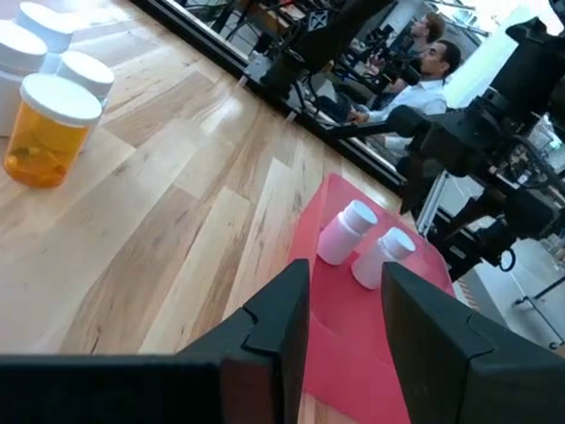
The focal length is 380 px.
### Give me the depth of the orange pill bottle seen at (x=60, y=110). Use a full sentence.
The depth of the orange pill bottle seen at (x=60, y=110) is 0.239 m.

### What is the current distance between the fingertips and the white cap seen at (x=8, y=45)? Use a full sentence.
Measured at the fingertips, my distance to the white cap seen at (x=8, y=45) is 0.280 m.

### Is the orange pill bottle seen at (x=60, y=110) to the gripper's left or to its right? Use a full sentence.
With respect to the fingers, the orange pill bottle seen at (x=60, y=110) is located on the left.

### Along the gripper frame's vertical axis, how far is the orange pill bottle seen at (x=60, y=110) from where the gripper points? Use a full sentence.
In the gripper's own frame, the orange pill bottle seen at (x=60, y=110)'s up/down displacement from the approach line is 0.036 m up.

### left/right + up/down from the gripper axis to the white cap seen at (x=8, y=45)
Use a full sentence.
To center the white cap seen at (x=8, y=45) on the tool axis, the gripper moves 0.209 m left and 0.075 m up.

